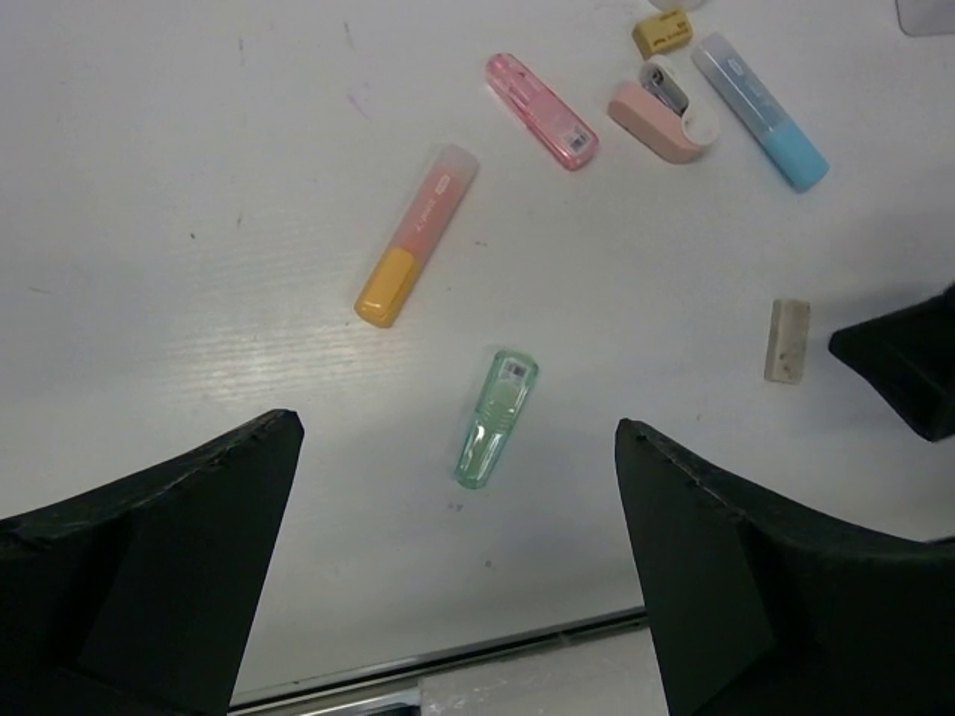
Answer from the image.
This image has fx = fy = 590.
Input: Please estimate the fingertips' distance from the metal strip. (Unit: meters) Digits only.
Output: 0.310
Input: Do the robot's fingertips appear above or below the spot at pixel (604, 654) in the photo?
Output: above
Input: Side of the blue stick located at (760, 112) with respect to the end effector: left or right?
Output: right
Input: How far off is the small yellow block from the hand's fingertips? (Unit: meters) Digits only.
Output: 0.342
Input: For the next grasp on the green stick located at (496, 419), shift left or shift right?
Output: right
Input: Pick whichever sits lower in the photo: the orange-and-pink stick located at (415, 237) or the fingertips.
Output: the fingertips
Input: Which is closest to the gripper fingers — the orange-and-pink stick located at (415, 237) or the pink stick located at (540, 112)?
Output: orange-and-pink stick
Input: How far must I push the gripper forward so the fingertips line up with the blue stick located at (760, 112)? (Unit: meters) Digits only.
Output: 0.280
